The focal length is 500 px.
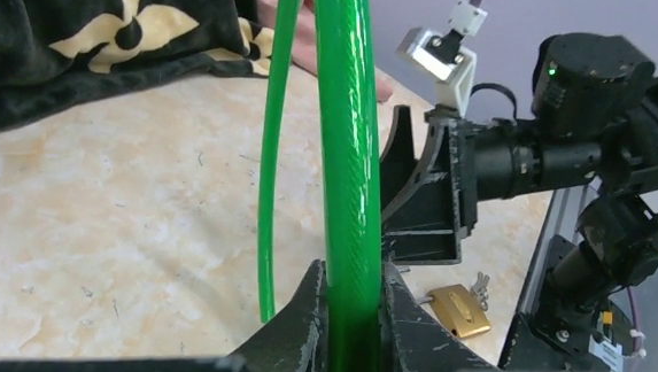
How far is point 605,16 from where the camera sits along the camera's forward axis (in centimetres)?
70.5

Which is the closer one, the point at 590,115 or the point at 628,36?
the point at 590,115

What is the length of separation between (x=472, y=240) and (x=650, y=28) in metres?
0.412

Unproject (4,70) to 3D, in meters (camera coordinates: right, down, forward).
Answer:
(-0.259, -0.092, 0.413)

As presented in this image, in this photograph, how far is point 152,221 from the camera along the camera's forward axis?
0.440m

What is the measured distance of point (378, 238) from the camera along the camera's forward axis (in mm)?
103

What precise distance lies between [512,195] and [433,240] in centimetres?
8.3

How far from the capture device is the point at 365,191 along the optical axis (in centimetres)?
9.9

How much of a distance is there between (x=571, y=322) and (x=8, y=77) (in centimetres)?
59.9

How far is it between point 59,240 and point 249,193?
177 millimetres

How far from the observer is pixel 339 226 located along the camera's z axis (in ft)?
0.326

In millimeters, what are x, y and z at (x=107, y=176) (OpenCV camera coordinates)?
(-199, -8, 457)

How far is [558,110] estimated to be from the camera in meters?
0.338

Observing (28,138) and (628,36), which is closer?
(28,138)

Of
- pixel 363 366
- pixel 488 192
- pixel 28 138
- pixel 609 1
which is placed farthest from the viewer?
pixel 609 1

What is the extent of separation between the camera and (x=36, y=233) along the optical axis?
391mm

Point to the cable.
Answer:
(348, 162)

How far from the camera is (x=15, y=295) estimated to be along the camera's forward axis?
35.1 centimetres
